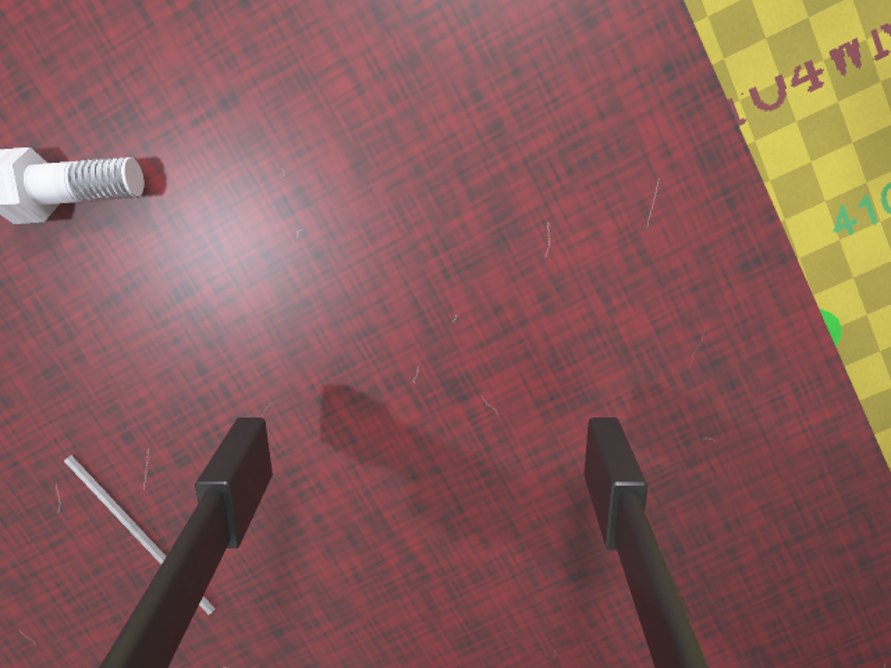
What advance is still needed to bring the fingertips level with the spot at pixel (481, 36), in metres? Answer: 0.056 metres
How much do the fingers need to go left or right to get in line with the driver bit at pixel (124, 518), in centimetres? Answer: 10.4 centimetres to the left
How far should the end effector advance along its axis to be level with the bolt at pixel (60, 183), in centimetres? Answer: 3.4 centimetres
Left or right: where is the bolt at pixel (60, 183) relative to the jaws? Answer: Left
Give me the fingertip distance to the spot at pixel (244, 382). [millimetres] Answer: 71 millimetres
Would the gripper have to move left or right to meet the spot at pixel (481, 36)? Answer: Right
